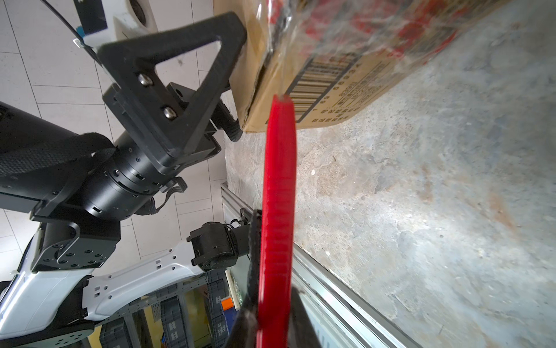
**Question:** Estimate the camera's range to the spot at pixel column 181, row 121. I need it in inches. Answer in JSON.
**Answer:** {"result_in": 4.6}

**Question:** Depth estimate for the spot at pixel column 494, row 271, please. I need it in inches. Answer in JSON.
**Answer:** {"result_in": 5.3}

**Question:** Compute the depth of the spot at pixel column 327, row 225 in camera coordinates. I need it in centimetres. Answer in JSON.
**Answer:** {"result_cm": 27.2}

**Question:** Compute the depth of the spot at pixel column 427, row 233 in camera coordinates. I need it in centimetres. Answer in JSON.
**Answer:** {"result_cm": 16.7}

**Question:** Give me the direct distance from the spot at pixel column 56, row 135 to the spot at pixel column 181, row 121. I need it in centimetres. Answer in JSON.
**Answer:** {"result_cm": 11.3}

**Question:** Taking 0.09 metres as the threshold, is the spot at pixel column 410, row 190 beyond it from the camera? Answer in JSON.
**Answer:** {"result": true}

